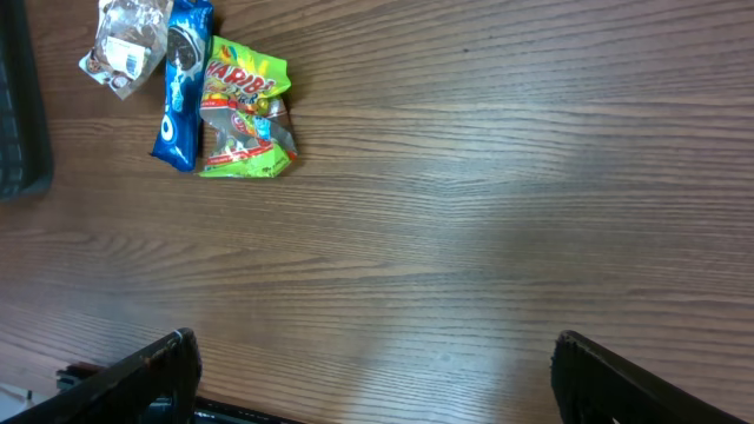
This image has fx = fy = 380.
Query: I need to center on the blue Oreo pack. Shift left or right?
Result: left
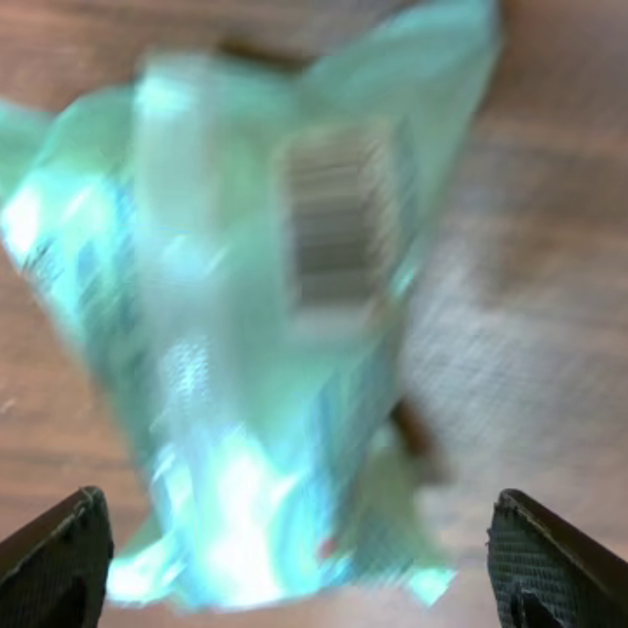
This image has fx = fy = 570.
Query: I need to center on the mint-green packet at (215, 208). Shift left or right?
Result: left
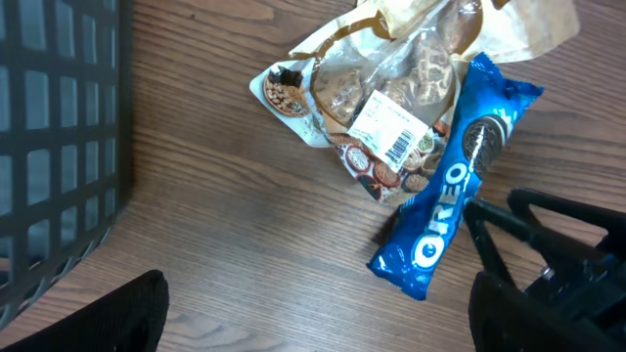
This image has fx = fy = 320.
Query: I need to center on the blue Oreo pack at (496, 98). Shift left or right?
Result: right
